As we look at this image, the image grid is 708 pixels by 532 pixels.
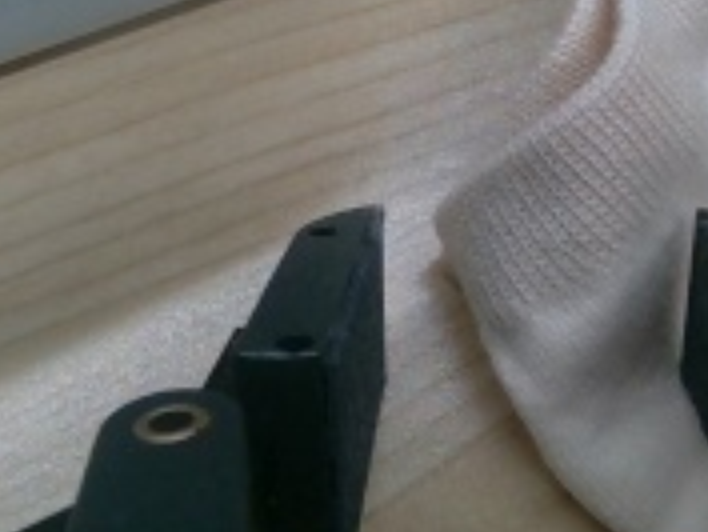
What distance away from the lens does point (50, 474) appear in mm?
103

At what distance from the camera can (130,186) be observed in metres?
0.12

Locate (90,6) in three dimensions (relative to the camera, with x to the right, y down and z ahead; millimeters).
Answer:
(-38, -38, 130)

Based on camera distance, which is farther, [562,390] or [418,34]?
[418,34]

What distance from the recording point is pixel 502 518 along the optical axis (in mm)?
106

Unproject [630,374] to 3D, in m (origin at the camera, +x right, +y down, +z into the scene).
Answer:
(0.032, 0.013, 0.098)

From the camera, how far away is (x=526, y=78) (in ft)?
0.46

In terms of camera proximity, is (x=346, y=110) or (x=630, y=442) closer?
(x=630, y=442)

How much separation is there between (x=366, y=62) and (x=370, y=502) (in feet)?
0.23

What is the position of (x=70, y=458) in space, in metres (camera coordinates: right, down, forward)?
(-0.032, 0.022, 0.104)

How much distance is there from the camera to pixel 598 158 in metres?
0.10

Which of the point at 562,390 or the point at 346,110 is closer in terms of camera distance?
the point at 562,390

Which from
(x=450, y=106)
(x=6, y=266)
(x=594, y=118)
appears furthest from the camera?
(x=450, y=106)

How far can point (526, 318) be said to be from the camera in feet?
0.35

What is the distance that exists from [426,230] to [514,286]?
0.068 feet

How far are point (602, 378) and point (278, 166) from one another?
56 mm

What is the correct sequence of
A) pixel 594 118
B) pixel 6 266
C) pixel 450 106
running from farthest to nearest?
1. pixel 450 106
2. pixel 6 266
3. pixel 594 118

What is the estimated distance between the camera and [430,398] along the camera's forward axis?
0.370 ft

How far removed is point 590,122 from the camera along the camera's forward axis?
0.303ft

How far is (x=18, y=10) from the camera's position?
12.5cm

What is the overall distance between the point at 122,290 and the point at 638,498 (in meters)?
0.07
